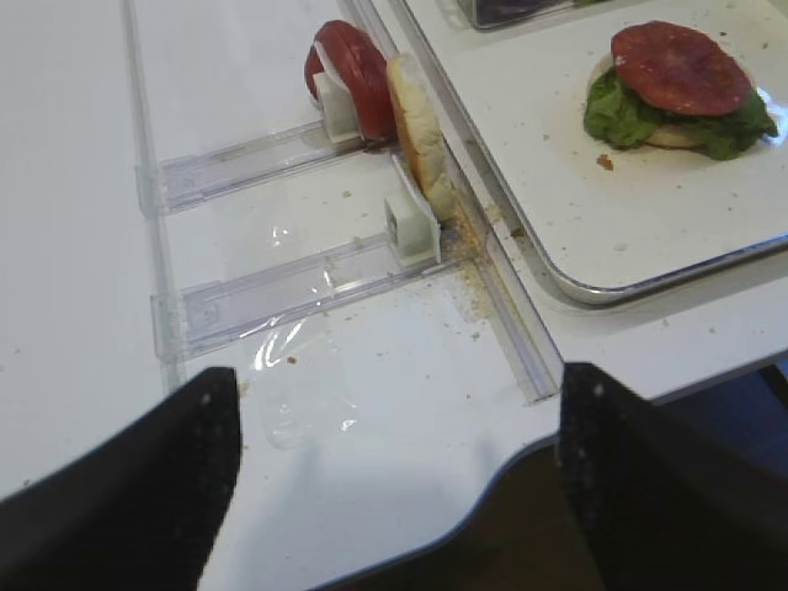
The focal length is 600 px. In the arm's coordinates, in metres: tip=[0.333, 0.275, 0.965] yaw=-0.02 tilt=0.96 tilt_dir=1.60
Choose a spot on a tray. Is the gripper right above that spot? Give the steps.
Tray: pixel (669, 218)
Spot straight below the gripper: (422, 542)
Error right in the image: about 0.140 m
Error up in the image: about 0.159 m
Image right, in the arm's axes = (cos(yaw), sin(yaw)) = (cos(-0.02), sin(-0.02)) = (1.000, -0.020)
Image up, in the arm's axes = (-sin(yaw), cos(yaw)) = (0.020, 1.000)
Move = error right * image right + error up * image up = 0.140 * (1.000, -0.020) + 0.159 * (0.020, 1.000) = (0.143, 0.156) m
Target = tip + move = (0.333, 0.275) + (0.143, 0.156) = (0.476, 0.431) m
Length of the move = sqrt(0.143^2 + 0.156^2) = 0.212 m
Lined up (within 0.02 m)? 0.212 >= 0.02, so no
